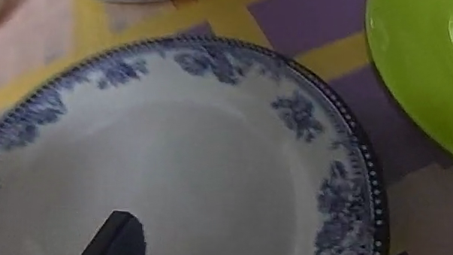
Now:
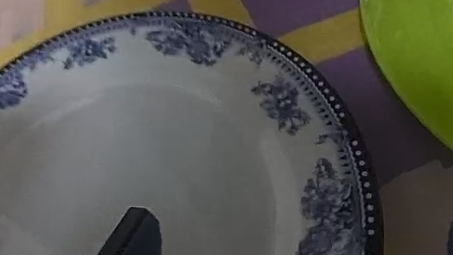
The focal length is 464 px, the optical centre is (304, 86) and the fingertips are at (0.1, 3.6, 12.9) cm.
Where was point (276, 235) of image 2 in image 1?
[297, 226]
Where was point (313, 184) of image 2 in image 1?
[328, 183]
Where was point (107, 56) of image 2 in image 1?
[139, 77]
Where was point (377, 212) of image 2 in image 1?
[384, 206]
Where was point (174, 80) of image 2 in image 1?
[202, 97]
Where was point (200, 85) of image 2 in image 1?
[225, 101]
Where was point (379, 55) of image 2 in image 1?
[385, 71]
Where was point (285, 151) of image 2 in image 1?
[303, 156]
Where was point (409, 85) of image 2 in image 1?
[412, 98]
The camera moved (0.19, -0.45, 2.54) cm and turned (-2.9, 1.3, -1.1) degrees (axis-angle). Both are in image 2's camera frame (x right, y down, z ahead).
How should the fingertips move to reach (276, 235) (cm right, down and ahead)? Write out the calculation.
Same point in image 1: (297, 226)
Lens distortion: small
With the camera's turn undone = (297, 226) rotated by (2.9, -1.3, 1.1) degrees = (284, 201)
Shift in y = 201 − 235 = -34 px
Pixels from centre = 201 − 86 = 115 px
Depth = (focal length × move down − pixels from centre × move ahead) / shift = (464 × (-0.45) − 115 × 2.54) / (-34) = (-208.8 − 292.1) / (-34) = -500.9 / (-34) = 14.7 cm
Right of the camera ≈ -0.9 cm
Down from the camera ≈ 4.9 cm
From the fingertips = (right, down, depth) − fingertips = (-0.9, 4.9, 14.7) − (0.1, 3.6, 12.9) = (-1.0, 1.3, 1.8) cm
Between the fingers? maybe
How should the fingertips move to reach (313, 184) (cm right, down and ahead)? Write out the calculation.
Same point in image 1: (328, 183)
Lens distortion: small
With the camera's turn undone = (328, 183) rotated by (2.9, -1.3, 1.1) degrees = (316, 159)
Shift in y = 159 − 184 = -25 px
Pixels from centre = 159 − 86 = 73 px
Depth = (focal length × move down − pixels from centre × move ahead) / shift = (464 × (-0.45) − 73 × 2.54) / (-25) = (-208.8 − 185.42) / (-25) = -394.22 / (-25) = 15.8 cm
Right of the camera = (x − centre x) × depth / focal length = (313 − 304) × 15.8 / 464 = 0.3 cm
Down from the camera = (y − centre y) × depth / focal length = (184 − 86) × 15.8 / 464 = 3.3 cm
From the fingertips = (right, down, depth) − fingertips = (0.3, 3.3, 15.8) − (0.1, 3.6, 12.9) = (0.2, -0.3, 2.9) cm
Between the fingers? no
